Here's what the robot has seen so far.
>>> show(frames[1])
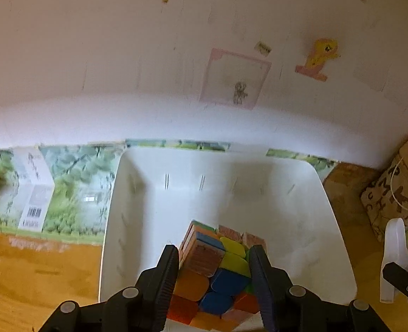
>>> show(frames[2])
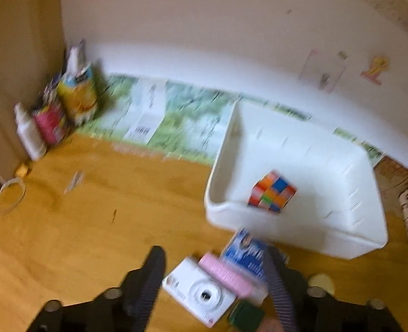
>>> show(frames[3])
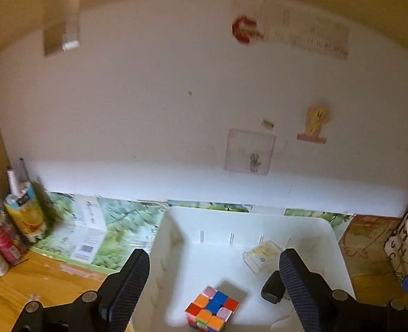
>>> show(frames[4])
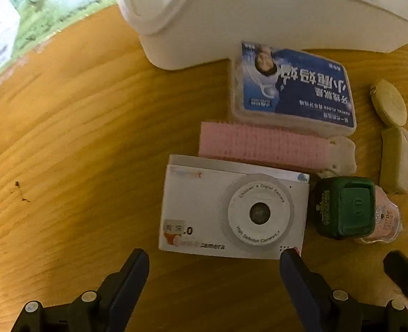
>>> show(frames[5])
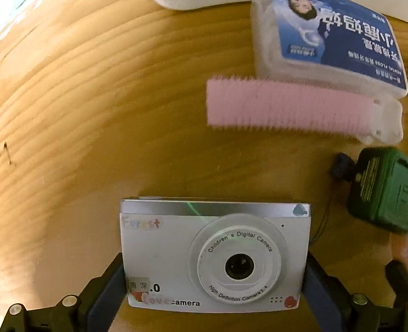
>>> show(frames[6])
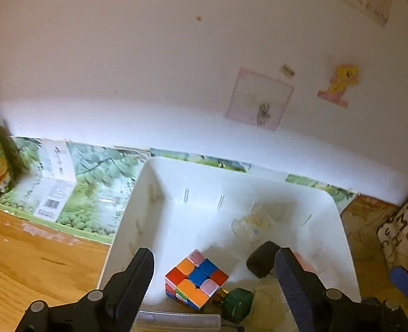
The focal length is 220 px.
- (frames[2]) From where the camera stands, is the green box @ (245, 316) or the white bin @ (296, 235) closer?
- The green box
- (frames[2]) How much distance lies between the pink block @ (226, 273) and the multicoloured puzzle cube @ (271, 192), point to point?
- 0.138 m
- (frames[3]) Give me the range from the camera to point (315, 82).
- 0.260 m
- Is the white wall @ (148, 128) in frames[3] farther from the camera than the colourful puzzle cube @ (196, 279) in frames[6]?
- Yes
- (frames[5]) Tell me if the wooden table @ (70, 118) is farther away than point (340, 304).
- Yes
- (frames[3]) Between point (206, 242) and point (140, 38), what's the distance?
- 0.380 m
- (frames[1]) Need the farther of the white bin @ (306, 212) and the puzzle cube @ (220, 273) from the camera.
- The white bin
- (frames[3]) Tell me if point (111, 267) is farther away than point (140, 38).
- Yes
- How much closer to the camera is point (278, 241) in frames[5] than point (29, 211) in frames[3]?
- 0.272 m
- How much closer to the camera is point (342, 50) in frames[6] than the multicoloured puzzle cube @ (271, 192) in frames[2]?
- 0.121 m
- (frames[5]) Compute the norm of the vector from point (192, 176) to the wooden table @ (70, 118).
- 0.084 m
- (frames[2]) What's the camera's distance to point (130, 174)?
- 0.378 m
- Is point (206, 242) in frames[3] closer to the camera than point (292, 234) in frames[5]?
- No
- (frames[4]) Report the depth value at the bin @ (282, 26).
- 0.119 m
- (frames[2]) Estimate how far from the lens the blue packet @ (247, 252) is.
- 0.273 m
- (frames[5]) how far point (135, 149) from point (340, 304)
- 0.120 m
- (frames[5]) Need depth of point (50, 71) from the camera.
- 0.113 m
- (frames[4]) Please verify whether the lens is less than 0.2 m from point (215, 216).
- Yes
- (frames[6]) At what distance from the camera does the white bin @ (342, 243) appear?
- 0.256 m
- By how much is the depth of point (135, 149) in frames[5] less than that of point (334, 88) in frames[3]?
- 0.146 m
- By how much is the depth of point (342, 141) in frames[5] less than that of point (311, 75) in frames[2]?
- 0.228 m
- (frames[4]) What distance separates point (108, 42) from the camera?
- 0.156 m
